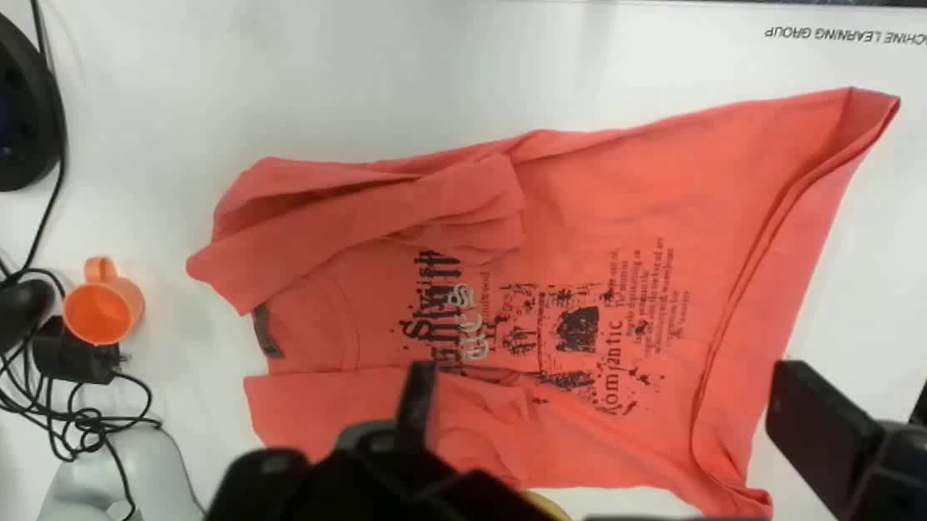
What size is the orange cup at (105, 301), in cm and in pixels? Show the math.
Physical size ≈ 6.3 cm
Edges: (84, 340), (120, 277)
Apparent size = √((120 − 84)² + (340 − 277)²) = 73 px
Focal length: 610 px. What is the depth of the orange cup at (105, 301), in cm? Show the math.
Depth = focal length × physical size ÷ apparent size = 610 × 6.3 ÷ 73 = 52.6 cm
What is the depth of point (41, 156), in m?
0.503
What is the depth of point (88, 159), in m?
0.517
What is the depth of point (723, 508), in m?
0.607
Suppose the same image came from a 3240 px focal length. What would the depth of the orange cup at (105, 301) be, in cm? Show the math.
Depth = focal length × physical size ÷ apparent size = 3240 × 6.3 ÷ 73 = 279.6 cm
